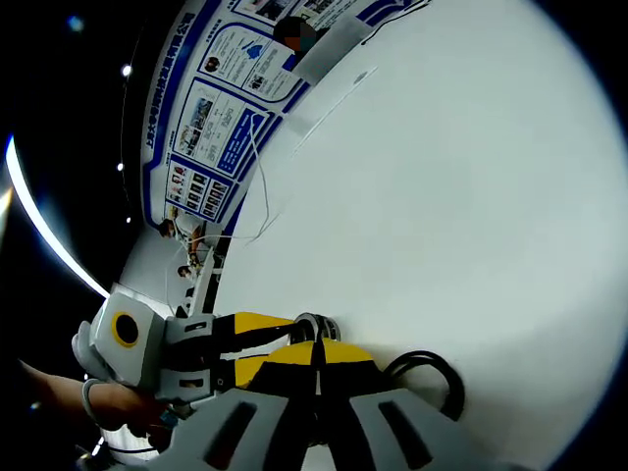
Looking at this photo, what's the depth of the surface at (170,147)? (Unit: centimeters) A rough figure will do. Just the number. 208
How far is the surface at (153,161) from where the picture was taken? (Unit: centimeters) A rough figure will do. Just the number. 221
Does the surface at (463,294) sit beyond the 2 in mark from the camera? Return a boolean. true
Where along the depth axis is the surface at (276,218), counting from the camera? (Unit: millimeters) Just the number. 363
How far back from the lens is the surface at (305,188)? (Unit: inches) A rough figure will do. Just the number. 12
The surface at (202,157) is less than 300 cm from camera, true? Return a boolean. true
